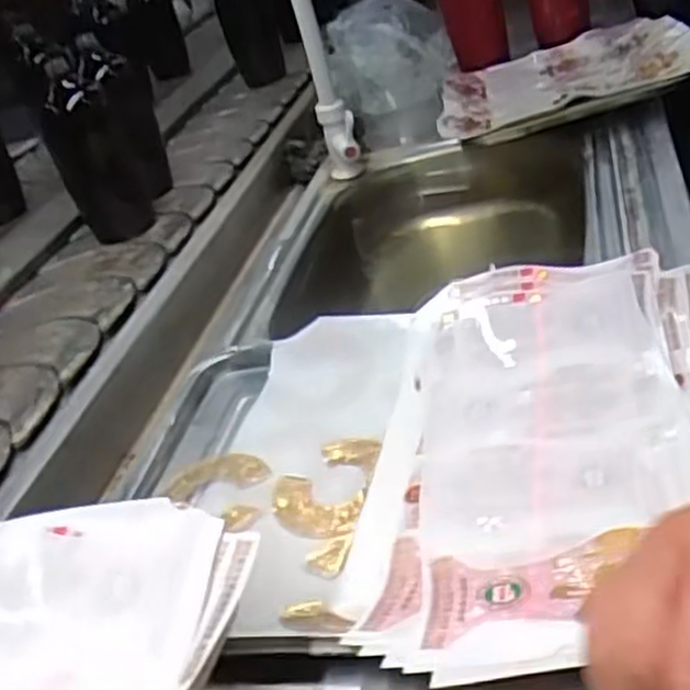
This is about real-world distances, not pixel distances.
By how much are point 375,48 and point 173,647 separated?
2.978ft

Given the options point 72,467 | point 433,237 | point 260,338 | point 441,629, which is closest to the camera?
point 441,629

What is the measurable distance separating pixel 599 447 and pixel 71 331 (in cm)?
52.8

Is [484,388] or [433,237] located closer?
[484,388]

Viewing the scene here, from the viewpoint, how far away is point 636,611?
8.17 inches

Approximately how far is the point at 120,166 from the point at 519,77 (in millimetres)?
555

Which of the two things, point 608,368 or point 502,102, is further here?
point 502,102

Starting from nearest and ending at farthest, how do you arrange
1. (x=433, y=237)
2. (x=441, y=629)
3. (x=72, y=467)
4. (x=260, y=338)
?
(x=441, y=629)
(x=72, y=467)
(x=260, y=338)
(x=433, y=237)

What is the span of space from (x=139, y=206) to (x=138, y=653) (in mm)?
688

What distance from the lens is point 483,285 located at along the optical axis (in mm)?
648

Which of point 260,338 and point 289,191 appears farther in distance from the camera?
point 289,191

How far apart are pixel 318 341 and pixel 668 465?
1.002ft

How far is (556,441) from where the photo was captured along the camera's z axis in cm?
51.6

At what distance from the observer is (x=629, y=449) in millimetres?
490

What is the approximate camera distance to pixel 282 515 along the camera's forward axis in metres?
0.547

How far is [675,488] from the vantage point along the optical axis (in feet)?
1.481

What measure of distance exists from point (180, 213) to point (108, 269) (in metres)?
0.122

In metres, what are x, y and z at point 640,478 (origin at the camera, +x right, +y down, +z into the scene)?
(0.163, 0.074, 0.466)

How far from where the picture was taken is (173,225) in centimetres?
99.7

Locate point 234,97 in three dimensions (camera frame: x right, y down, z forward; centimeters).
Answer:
(-18.6, -41.8, 141.4)

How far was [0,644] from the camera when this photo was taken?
0.440 m

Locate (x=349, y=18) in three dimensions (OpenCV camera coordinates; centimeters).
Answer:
(0.6, -45.6, 116.3)

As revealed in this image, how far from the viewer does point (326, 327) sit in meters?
0.685
